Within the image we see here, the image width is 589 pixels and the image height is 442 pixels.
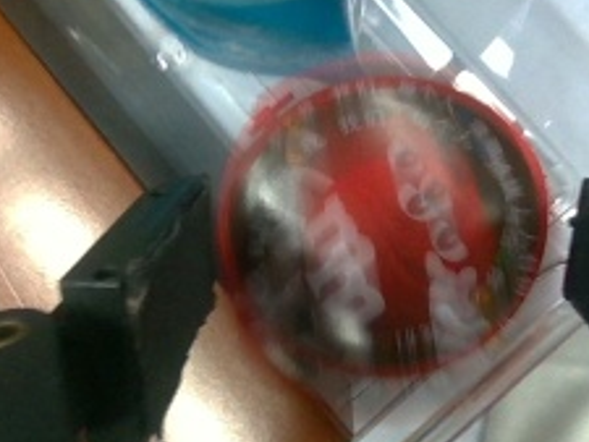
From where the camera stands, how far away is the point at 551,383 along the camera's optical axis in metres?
0.163

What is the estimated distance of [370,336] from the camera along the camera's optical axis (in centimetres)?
9.8

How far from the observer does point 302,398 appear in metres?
0.125

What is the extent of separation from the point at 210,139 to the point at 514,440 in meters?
0.134

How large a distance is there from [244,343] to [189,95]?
10.0 centimetres

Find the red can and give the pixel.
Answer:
(370, 296)

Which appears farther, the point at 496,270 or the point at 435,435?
the point at 435,435

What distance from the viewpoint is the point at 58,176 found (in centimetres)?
13.3

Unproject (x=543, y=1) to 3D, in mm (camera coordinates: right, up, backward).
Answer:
(87, 77, -188)

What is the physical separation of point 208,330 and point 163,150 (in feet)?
0.279

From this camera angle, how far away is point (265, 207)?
0.330 feet

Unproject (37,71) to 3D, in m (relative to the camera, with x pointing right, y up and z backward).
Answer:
(-0.060, 0.035, -0.135)

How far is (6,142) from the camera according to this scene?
0.134m

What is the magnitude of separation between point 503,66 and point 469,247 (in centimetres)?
11.7

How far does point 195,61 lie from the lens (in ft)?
0.642

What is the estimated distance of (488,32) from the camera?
7.45 inches

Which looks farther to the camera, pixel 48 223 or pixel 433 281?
pixel 48 223

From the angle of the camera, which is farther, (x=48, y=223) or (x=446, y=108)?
(x=48, y=223)
